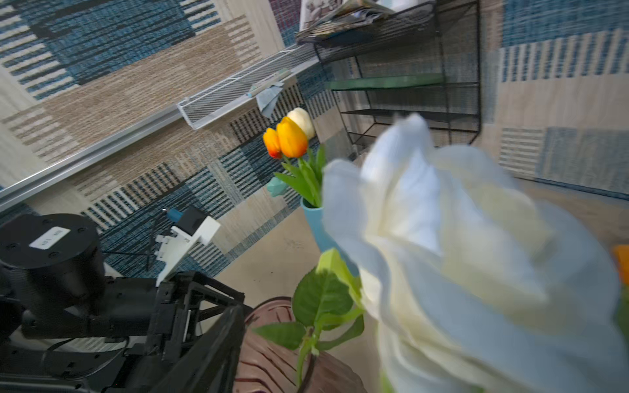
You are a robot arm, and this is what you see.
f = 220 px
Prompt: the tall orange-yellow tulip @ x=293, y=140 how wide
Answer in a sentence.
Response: To grasp the tall orange-yellow tulip @ x=293, y=140, the gripper must open about 3.2 cm.

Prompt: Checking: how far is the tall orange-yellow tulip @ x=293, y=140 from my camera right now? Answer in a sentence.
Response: Measured from the camera, the tall orange-yellow tulip @ x=293, y=140 is 26.4 cm away.

